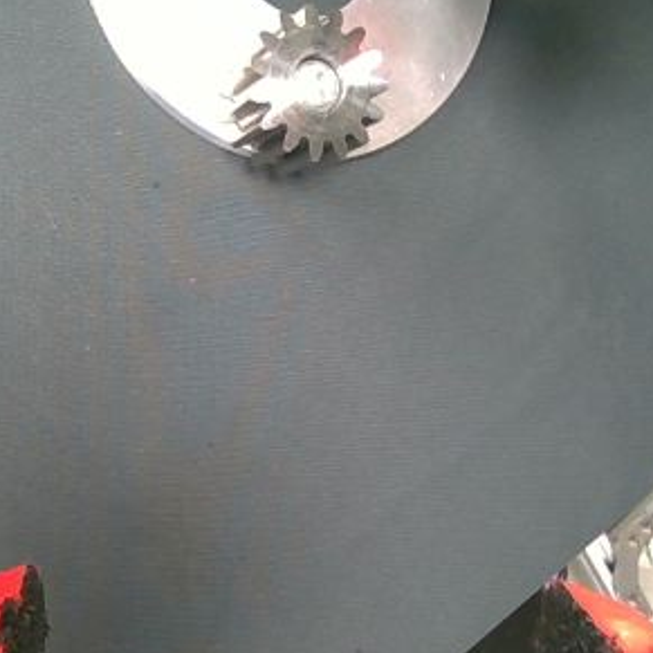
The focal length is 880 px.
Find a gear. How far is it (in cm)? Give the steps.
Location: (310, 84)
Edges: (309, 5), (309, 158)
Size in the image = 158 − 5 = 153 px
Physical size ≈ 4.2 cm
Depth = focal length × physical size / size in the image = 880 × 4.2 / 153 = 24.2 cm
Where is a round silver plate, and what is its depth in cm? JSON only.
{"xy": [176, 5], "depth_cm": 25.1}
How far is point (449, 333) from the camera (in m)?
0.296
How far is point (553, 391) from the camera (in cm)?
31.2
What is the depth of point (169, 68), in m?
0.253
